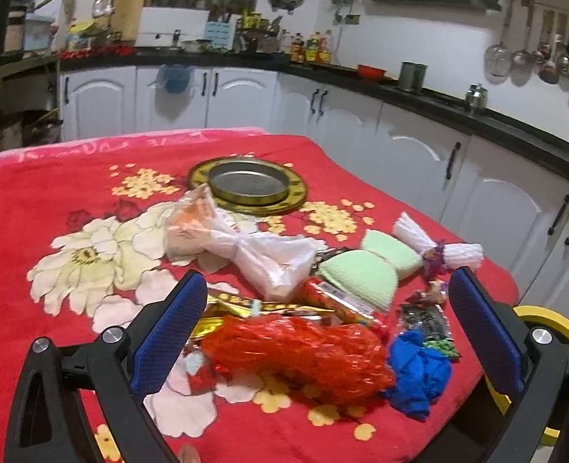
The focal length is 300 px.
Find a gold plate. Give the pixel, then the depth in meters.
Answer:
(247, 185), 0.487 meters

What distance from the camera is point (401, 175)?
1021 millimetres

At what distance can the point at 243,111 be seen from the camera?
160.8 centimetres

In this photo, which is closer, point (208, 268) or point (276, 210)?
point (208, 268)

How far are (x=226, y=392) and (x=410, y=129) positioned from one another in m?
1.009

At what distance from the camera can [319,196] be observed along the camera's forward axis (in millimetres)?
488

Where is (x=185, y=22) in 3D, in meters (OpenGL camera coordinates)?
(-0.738, 1.374, -1.574)

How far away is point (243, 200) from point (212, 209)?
121 mm

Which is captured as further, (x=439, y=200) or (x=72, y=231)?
(x=439, y=200)

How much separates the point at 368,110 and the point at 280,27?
1369mm

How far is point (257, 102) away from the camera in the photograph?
1618mm

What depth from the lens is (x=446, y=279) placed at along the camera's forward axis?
0.350 m

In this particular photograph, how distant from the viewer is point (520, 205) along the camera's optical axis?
0.654 m

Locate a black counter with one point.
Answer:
(492, 122)

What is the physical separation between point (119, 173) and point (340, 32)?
2.010 m

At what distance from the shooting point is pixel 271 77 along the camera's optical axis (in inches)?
62.04

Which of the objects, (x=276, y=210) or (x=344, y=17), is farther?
(x=344, y=17)

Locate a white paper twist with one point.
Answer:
(427, 244)

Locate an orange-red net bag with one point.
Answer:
(305,349)

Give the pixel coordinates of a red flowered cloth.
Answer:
(12, 199)

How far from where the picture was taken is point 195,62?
1327mm

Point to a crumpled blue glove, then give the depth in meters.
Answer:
(416, 374), 0.200 meters

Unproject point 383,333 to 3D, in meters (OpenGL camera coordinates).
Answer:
(0.087, -0.094, -0.248)
